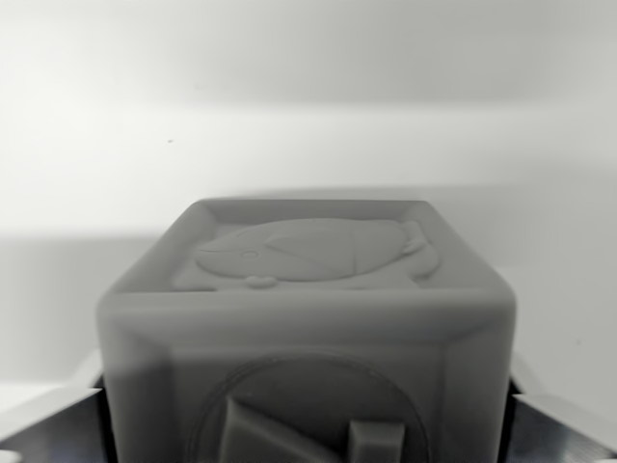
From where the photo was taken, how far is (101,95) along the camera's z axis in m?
0.107

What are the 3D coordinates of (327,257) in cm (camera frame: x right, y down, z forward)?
(0.2, 0.4, 8.9)

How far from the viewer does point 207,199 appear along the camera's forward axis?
0.113m

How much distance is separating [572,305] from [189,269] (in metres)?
0.092

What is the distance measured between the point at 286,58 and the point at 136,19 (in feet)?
0.106

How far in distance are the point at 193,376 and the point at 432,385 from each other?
0.118ft

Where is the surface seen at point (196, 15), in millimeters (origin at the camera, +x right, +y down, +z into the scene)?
(-25, -45, 102)

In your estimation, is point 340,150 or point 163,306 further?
point 340,150

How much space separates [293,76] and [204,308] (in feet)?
0.191

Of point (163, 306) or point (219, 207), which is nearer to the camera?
point (163, 306)

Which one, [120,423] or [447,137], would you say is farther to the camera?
[447,137]

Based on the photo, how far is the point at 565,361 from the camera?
4.90 inches

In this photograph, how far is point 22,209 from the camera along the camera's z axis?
115 mm

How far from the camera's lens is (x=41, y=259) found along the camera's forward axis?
0.118 m

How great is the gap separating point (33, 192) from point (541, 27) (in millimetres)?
118

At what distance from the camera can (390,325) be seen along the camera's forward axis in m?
0.070

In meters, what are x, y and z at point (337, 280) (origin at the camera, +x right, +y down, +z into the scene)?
(0.004, 0.008, 0.081)

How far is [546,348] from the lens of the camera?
12.3 cm

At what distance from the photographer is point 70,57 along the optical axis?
0.105m

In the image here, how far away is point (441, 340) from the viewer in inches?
2.85
